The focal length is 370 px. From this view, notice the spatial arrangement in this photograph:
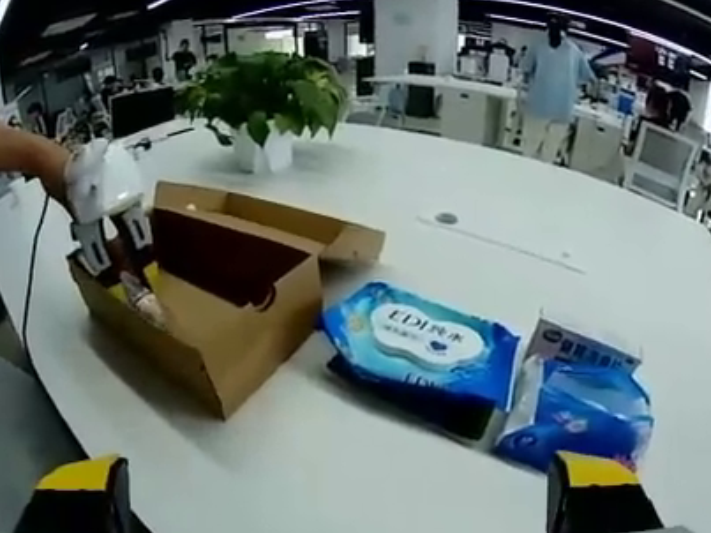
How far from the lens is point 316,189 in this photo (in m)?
0.733

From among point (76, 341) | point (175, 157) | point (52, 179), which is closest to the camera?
point (52, 179)

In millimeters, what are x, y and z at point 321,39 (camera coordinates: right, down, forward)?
(-532, -4008, 5653)

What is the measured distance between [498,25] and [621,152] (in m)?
4.505

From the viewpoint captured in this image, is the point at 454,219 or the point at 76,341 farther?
the point at 454,219

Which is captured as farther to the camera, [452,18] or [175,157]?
[452,18]

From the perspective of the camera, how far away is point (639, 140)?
5.813 feet

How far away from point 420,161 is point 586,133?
7.772 feet

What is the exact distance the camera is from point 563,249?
0.549m

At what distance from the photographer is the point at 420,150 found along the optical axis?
38.75 inches

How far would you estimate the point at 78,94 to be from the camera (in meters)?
4.482

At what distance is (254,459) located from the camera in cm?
26.3

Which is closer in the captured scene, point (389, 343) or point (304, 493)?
point (304, 493)

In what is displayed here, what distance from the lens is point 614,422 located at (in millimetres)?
218

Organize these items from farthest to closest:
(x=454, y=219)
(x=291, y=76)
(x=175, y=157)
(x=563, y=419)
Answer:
1. (x=175, y=157)
2. (x=291, y=76)
3. (x=454, y=219)
4. (x=563, y=419)

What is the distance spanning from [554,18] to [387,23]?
362.0 centimetres

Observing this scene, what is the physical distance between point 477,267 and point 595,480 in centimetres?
44.5

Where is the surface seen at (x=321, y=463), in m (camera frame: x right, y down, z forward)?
(-0.025, 0.155, 0.264)

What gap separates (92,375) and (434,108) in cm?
498.3

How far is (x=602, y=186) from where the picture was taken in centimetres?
85.0

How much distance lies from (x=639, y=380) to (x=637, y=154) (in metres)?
2.313

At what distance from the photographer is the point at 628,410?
22.4cm

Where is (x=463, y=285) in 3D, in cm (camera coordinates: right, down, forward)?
(13.9, 2.2, 46.5)
